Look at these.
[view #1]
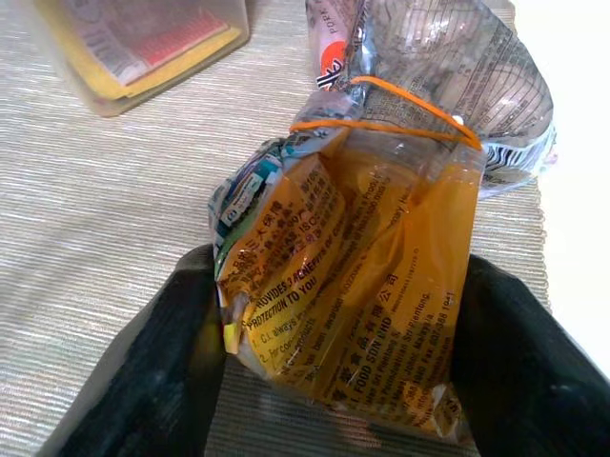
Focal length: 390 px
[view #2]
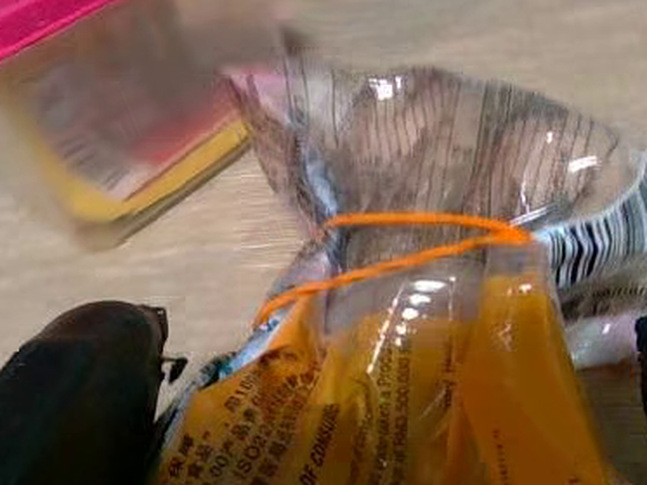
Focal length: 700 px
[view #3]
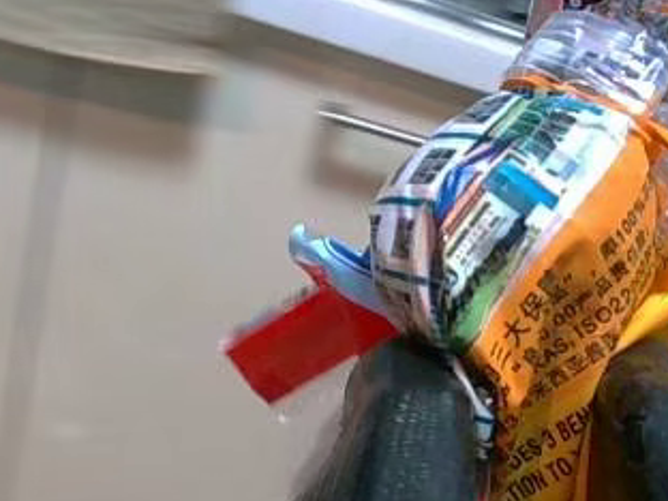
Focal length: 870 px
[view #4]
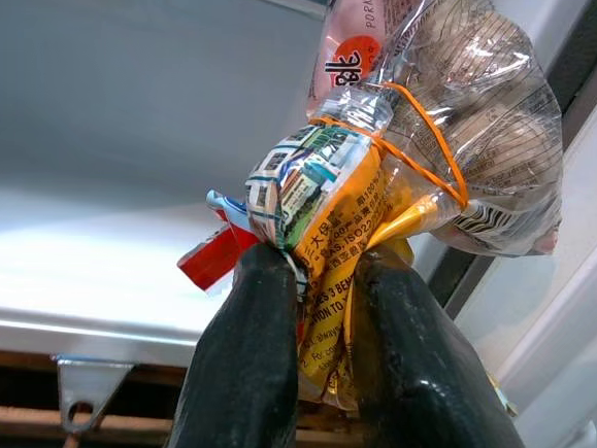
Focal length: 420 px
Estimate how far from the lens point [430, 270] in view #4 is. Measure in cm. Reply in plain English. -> Roughly 19.6 centimeters.
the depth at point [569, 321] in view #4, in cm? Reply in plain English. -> 14.5 centimeters from the camera.
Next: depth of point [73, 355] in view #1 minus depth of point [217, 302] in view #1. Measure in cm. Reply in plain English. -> About 3.2 centimeters.
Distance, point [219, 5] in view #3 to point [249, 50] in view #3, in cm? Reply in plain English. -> Around 3.8 centimeters, point to point.
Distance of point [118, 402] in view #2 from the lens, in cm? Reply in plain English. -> Around 8.1 centimeters.
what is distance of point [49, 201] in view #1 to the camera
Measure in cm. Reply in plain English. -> Its depth is about 13.4 centimeters.
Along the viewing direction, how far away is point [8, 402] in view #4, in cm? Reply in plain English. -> That's 23.1 centimeters.
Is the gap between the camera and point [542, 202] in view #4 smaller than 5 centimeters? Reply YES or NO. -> NO.
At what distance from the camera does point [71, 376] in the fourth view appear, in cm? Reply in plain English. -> Depth: 23.7 centimeters.
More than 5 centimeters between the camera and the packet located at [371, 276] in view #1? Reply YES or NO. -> YES.
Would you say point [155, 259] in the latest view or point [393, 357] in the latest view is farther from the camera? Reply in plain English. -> Point [155, 259] in the latest view is deeper.
